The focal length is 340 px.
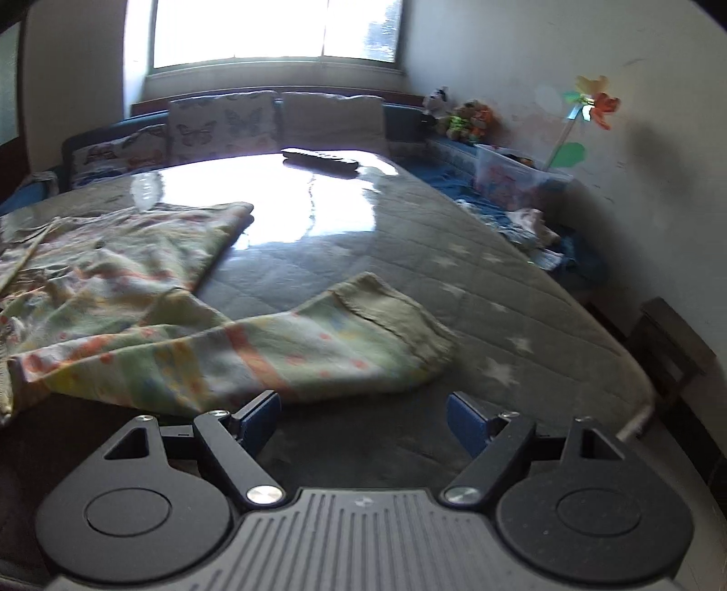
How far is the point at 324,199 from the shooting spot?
0.43 metres

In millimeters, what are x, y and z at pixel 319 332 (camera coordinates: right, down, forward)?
(-28, 11, 211)

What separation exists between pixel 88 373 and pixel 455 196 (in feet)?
5.07

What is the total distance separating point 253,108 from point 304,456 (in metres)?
1.87

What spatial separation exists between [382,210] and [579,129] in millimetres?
1197

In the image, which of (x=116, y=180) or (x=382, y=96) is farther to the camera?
(x=382, y=96)

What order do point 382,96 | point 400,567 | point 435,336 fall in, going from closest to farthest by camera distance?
point 400,567 < point 435,336 < point 382,96

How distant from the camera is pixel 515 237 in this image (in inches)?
41.80

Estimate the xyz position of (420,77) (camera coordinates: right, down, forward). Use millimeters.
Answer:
(443, -1862, 2155)

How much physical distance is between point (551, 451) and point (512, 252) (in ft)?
1.09

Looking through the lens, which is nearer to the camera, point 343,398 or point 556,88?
point 343,398

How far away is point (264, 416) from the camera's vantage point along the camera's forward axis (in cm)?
11.1

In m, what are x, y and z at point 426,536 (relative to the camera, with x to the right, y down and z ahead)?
(0.010, 0.037, 0.046)

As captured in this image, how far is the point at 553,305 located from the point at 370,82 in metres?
2.80

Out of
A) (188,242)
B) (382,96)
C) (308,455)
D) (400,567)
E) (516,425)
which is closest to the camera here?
(400,567)

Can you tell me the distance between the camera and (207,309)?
0.21 metres

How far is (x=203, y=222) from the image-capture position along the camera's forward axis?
34.1cm

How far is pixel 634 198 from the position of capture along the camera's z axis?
96.5 cm

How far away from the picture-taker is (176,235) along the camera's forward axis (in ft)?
1.01

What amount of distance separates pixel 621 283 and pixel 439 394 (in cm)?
140.3

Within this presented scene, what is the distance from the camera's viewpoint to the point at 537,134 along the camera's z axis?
1.37m

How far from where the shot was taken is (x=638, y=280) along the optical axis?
1.03m
